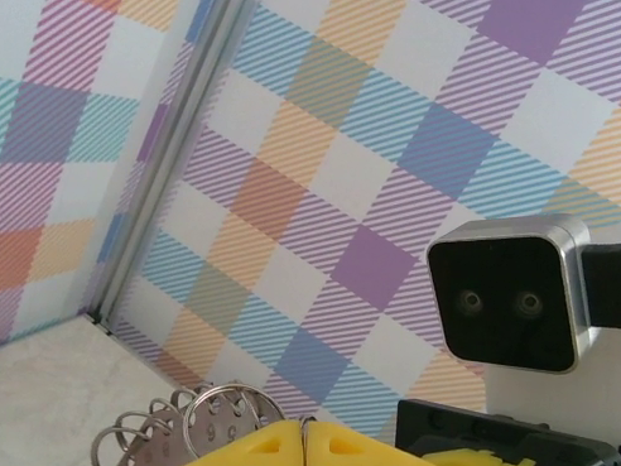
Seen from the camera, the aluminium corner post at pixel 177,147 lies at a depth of 71.0 centimeters.
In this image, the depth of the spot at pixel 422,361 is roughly 66.0 centimeters.
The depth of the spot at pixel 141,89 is 62.5 centimeters.
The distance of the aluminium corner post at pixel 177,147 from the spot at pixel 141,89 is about 10.5 centimeters.
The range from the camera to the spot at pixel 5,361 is 59.8 centimeters.
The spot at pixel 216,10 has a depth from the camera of 65.2 centimeters.
